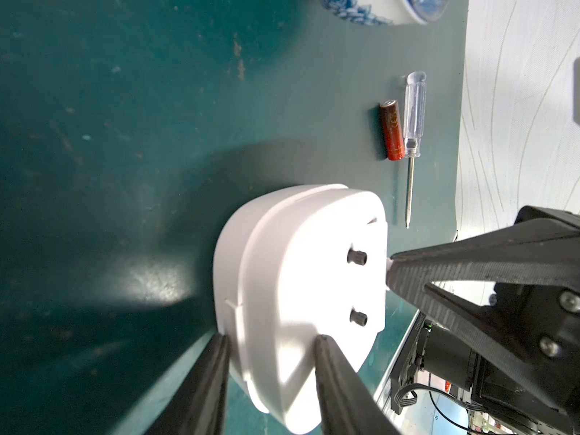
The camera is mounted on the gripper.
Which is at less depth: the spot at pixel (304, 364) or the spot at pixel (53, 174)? The spot at pixel (53, 174).
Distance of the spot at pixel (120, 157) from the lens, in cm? About 6.9 cm.
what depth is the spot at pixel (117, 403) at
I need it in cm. About 7.8 cm.
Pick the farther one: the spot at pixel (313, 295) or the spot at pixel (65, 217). The spot at pixel (313, 295).
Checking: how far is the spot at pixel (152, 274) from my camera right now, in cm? About 8.1 cm.
